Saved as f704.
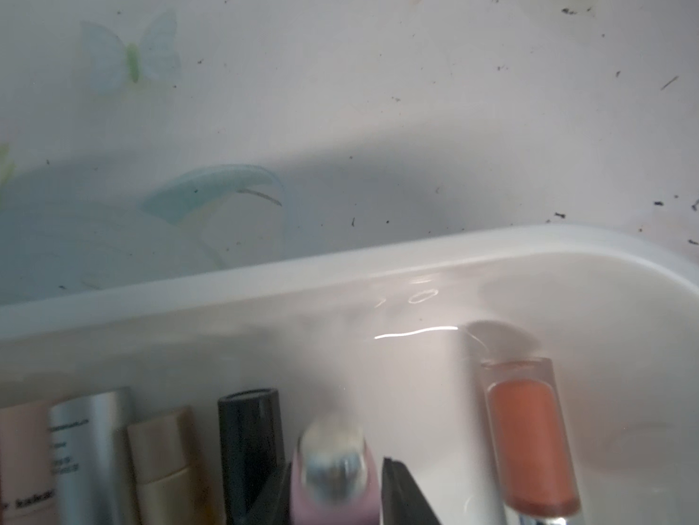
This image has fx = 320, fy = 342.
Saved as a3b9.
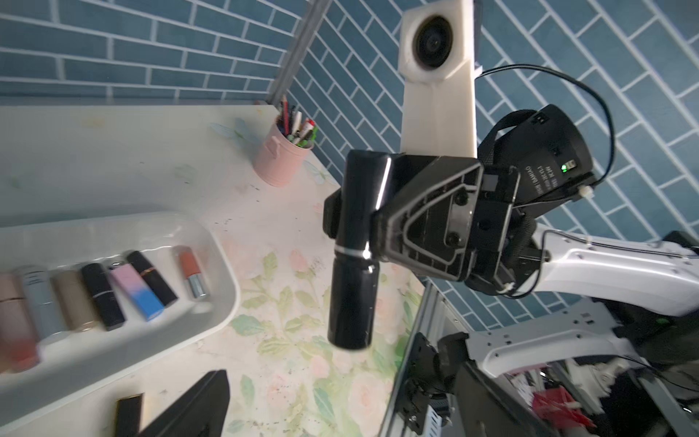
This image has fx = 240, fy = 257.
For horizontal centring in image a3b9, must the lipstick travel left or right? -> right
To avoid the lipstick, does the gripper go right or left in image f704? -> left
